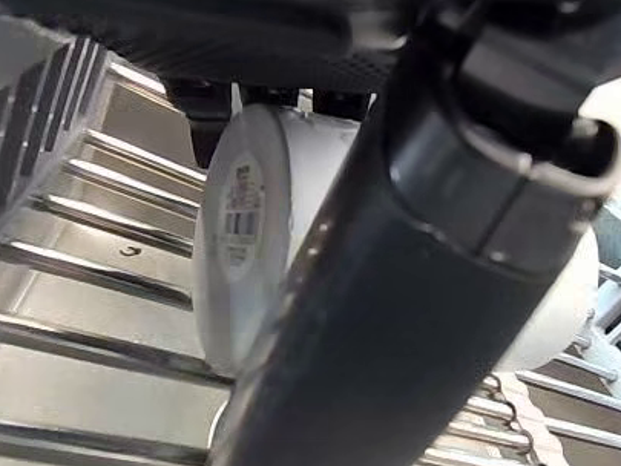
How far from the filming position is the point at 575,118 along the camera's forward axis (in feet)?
0.189

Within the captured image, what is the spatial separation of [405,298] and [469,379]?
0.064ft

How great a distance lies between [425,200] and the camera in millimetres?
59

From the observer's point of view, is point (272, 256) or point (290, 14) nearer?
point (290, 14)

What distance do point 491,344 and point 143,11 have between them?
6.6 centimetres

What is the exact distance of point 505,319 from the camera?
0.067 m

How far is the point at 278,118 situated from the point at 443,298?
0.052 meters

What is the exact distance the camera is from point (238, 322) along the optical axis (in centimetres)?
9.3

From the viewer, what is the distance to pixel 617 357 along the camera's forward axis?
292mm

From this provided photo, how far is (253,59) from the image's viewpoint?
0.235ft

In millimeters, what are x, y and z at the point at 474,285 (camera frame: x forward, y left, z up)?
(64, -23, -7)

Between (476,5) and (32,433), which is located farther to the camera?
(32,433)

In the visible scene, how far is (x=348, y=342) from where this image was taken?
0.222 feet

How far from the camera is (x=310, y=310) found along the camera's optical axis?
6.7 cm

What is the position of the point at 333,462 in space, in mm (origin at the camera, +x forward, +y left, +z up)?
(79, -4, -38)

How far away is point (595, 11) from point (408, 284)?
0.040 meters

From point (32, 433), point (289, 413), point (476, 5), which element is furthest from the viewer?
point (32, 433)

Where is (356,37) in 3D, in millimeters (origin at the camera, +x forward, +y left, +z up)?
(62, -6, 27)

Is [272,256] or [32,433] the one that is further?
[32,433]

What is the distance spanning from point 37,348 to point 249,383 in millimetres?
83

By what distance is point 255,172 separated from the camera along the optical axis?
3.91 inches

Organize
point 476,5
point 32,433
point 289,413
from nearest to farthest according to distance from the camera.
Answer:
point 476,5, point 289,413, point 32,433

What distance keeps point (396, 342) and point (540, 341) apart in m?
0.060
